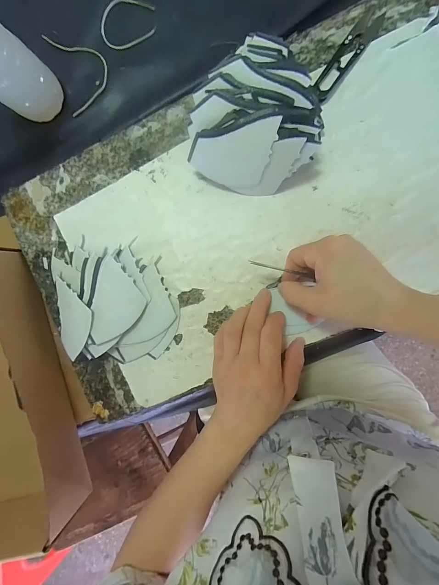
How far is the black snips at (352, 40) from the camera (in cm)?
27.8
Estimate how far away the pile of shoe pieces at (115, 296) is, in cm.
31.6
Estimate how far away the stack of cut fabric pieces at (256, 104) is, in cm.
27.0
